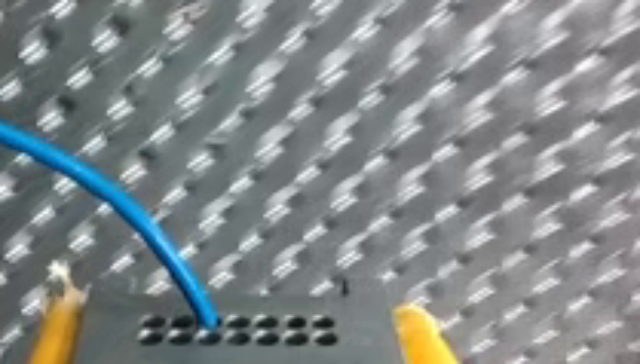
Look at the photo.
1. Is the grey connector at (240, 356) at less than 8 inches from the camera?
Yes.
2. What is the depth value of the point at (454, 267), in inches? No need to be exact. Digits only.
12
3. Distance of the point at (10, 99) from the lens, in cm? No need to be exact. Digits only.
25
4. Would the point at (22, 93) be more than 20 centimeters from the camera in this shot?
Yes.
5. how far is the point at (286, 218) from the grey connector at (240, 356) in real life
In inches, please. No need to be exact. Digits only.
6
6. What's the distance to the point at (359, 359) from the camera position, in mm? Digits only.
115
